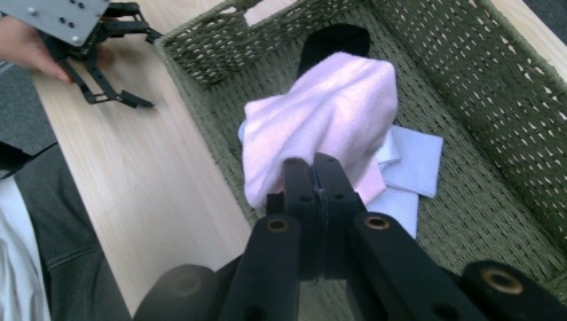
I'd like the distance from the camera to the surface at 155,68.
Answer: 39.4 centimetres.
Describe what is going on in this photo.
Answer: A black gripper reaches over a woven green basket that holds several soft cloth items in pink, pale blue and black. The basket sits on a light wooden surface. At the upper left, a hand is next to a second black gripper with a grey plate on it.
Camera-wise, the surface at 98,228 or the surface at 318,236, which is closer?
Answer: The surface at 318,236.
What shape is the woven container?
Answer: It is rectangular with straight sides.
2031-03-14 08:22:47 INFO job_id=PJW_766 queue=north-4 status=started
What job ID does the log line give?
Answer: PJW_766
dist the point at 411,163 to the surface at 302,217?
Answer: 27.2 centimetres.
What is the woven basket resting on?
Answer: A light wooden surface
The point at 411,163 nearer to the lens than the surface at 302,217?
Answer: No.
